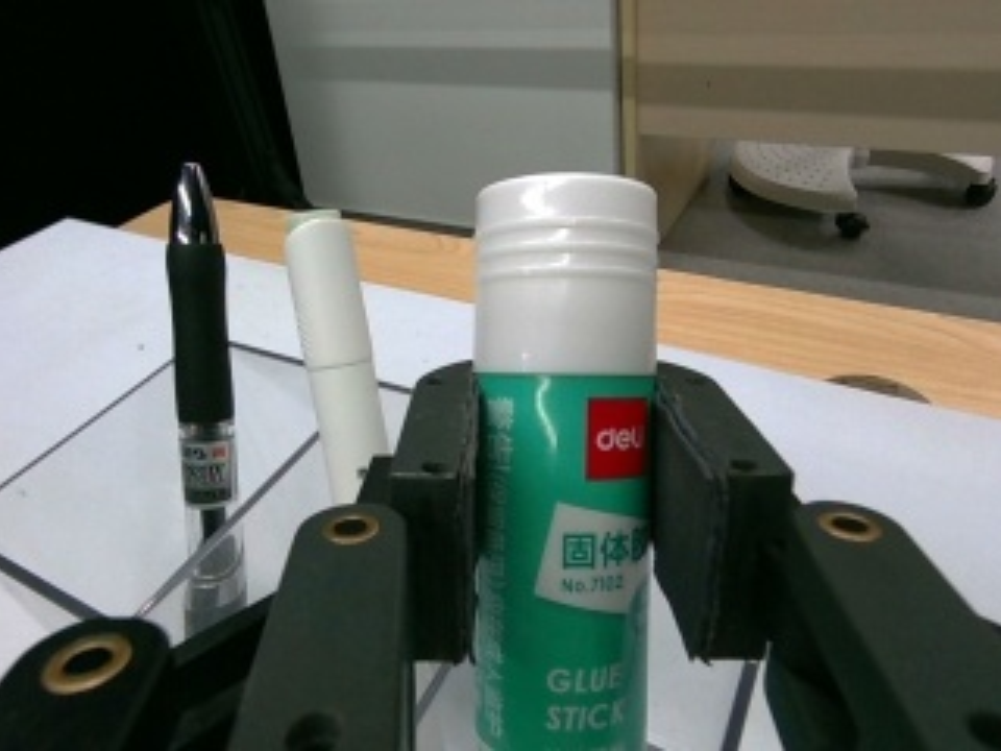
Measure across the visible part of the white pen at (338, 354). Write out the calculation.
Physical size ≈ 1.2 cm
Edge pixels: (303, 361), (371, 349)
Size in the image = √((371 − 303)² + (361 − 349)²) = 69 px
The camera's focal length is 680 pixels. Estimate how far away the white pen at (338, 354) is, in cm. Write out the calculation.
Distance = focal length × physical size / size in the image = 680 × 1.2 / 69 = 11.8 cm
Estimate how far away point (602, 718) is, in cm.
8.7
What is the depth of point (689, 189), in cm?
176.2
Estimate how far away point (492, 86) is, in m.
1.408
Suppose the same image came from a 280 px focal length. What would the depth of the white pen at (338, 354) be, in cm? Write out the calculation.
Distance = focal length × physical size / size in the image = 280 × 1.2 / 69 = 4.9 cm
